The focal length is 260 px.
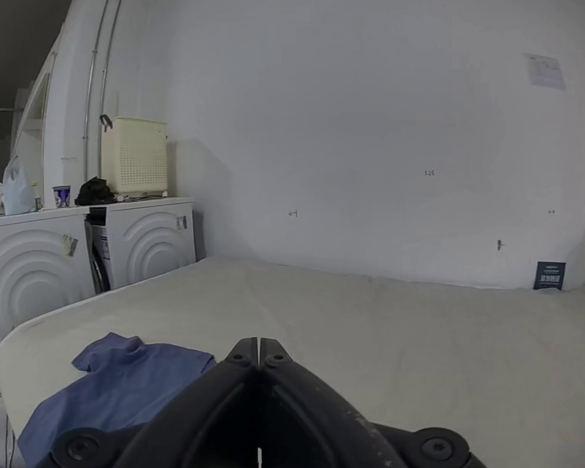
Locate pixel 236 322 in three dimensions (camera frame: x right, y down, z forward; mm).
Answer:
(-152, 246, 672)

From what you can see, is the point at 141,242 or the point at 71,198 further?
the point at 71,198

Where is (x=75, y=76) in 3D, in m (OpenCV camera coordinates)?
(-1.590, -1.198, 1.204)

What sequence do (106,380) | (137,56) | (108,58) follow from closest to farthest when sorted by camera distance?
(106,380), (108,58), (137,56)

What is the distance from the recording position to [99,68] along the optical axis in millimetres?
1355

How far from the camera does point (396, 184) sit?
1049 mm

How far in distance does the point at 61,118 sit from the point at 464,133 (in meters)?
2.465

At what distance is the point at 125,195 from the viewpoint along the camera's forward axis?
1.230 metres

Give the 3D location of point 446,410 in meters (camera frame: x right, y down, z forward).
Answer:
(0.284, 0.311, 0.338)

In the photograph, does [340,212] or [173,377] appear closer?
[173,377]

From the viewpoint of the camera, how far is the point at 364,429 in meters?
0.052

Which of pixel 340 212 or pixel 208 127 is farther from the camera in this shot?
pixel 208 127

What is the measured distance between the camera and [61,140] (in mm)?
1252

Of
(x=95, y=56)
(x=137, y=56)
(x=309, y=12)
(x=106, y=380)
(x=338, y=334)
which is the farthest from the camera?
(x=137, y=56)

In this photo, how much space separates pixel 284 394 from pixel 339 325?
64.6 cm

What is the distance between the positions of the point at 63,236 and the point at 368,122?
137.9cm

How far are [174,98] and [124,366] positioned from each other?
5.732ft

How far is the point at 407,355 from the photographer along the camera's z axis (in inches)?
20.31

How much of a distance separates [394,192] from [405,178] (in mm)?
79

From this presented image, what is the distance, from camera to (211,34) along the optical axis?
1.317 m

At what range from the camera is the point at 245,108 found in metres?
1.309

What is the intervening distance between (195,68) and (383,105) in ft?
4.105

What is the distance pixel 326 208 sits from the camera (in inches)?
47.37
